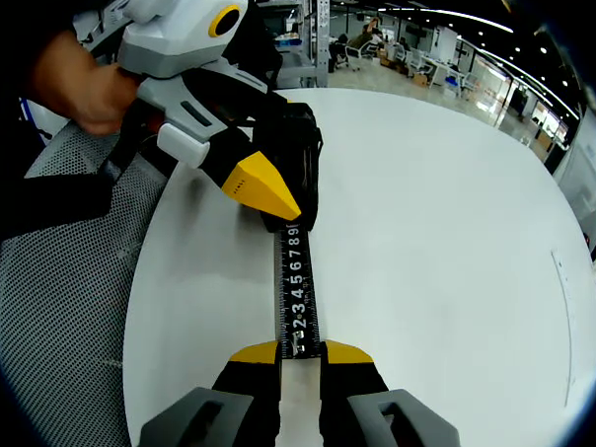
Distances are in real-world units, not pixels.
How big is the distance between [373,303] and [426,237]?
0.083 metres

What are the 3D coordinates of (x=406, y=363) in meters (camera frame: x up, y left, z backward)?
(-0.097, -0.076, -0.108)

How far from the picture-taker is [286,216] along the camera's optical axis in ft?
0.450

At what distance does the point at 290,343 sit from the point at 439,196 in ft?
0.684

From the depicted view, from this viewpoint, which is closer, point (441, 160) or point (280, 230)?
point (280, 230)

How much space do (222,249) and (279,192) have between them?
0.078 m

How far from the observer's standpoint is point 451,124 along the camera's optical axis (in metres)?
0.319

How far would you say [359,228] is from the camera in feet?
0.570

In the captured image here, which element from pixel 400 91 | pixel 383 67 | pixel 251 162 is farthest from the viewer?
pixel 383 67

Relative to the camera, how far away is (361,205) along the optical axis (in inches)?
7.38

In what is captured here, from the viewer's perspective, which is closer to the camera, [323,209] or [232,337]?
[232,337]

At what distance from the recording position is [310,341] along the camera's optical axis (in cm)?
10.3

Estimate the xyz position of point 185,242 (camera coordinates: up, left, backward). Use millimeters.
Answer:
(-16, 106, -175)

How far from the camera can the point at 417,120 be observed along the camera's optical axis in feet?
1.017

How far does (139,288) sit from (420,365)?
0.803ft

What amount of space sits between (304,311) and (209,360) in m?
0.081

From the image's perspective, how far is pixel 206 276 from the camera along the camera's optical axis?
0.507 feet

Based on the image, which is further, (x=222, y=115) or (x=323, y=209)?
(x=323, y=209)

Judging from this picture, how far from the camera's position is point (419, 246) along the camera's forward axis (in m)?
0.160

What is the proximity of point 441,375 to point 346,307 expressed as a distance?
0.098 m

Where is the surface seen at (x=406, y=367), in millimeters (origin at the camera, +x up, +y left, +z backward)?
(-99, -76, -106)

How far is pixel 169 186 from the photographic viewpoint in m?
0.227

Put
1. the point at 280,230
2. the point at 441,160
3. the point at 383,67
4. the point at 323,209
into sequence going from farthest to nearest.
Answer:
1. the point at 383,67
2. the point at 441,160
3. the point at 323,209
4. the point at 280,230
